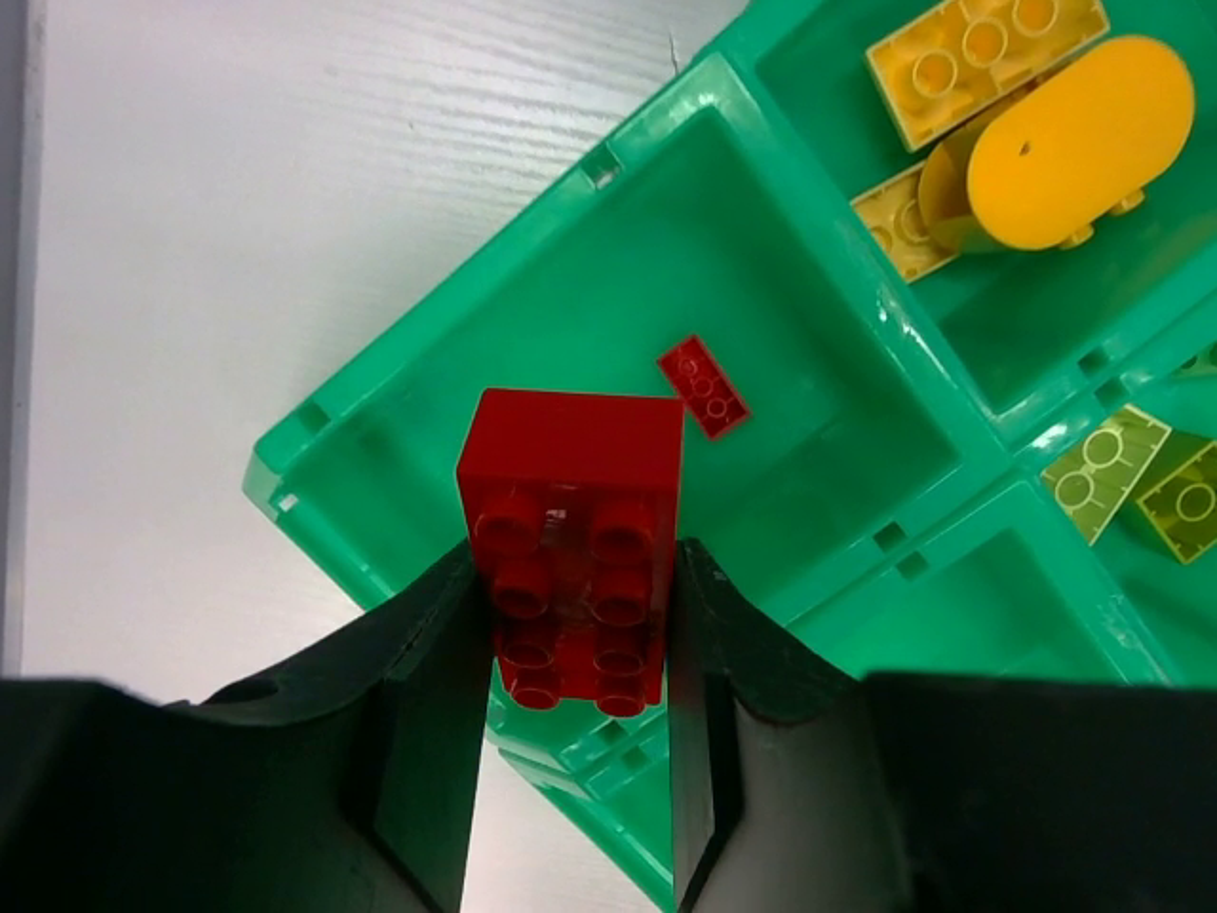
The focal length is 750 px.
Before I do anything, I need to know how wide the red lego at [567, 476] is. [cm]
3.1 centimetres
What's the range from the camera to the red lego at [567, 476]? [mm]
107 millimetres
